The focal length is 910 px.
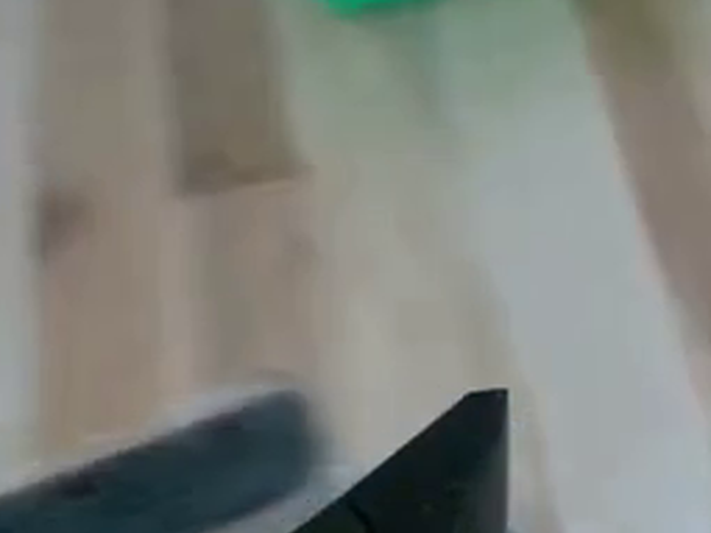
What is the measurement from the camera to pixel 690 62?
0.267 meters

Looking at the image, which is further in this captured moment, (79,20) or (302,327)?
(79,20)

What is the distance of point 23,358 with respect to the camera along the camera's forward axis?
27.1cm

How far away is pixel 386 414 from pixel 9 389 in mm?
104

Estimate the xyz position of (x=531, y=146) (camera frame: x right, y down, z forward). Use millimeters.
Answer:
(53, -36, 266)

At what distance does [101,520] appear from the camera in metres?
0.244

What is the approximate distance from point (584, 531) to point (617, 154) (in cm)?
10.9

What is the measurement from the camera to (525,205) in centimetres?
25.8

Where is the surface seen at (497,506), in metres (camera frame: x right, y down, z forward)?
(0.015, 0.024, 0.091)

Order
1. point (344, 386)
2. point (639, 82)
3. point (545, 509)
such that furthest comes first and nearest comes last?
point (639, 82) → point (344, 386) → point (545, 509)

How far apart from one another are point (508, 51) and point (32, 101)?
0.498 ft

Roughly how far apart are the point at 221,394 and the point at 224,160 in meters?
0.074

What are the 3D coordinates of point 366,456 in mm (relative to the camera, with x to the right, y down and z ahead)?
(4, 49, 237)

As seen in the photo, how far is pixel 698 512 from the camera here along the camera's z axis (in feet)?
0.696

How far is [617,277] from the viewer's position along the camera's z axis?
0.796 feet

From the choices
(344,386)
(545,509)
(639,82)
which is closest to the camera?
(545,509)

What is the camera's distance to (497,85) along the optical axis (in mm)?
278

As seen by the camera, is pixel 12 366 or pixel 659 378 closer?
pixel 659 378

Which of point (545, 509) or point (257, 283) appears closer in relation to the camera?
point (545, 509)

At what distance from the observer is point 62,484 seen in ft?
0.824

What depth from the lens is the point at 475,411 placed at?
0.098 metres

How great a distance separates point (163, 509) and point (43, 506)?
0.032 m

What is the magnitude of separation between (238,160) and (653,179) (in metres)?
0.124
